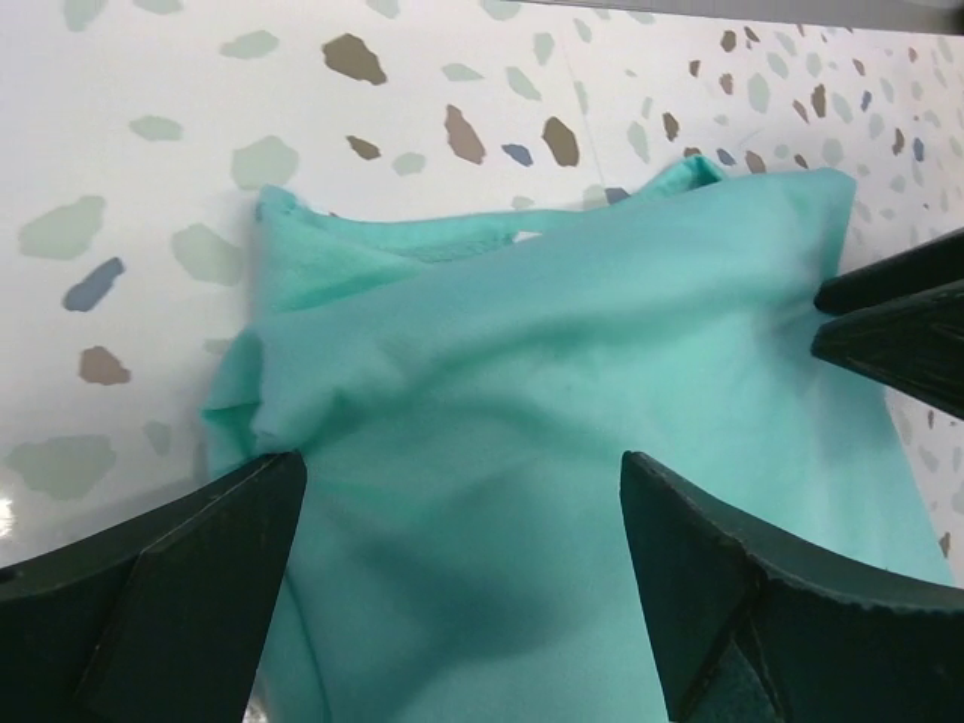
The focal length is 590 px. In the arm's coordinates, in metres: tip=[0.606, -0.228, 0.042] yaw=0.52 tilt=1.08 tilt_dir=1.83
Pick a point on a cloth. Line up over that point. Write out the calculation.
Cloth: pixel (463, 377)
Spot straight below the gripper: (440, 463)
Gap right in the picture ~ 0.003 m
Gap up in the picture ~ 0.023 m
Picture right, in the arm's axes = (cos(yaw), sin(yaw)) = (cos(0.52), sin(0.52)) = (0.868, 0.497)
Picture up, in the arm's axes = (-sin(yaw), cos(yaw)) = (-0.497, 0.868)
Move = gap right * picture right + gap up * picture up = 0.003 * (0.868, 0.497) + 0.023 * (-0.497, 0.868) = (-0.009, 0.021) m
Target = tip + move = (0.606, -0.228) + (-0.009, 0.021) = (0.597, -0.207) m
Length of the move = sqrt((-0.009)**2 + 0.021**2) = 0.023 m
Lined up before moving (within 0.02 m)? 0.023 >= 0.02, so no
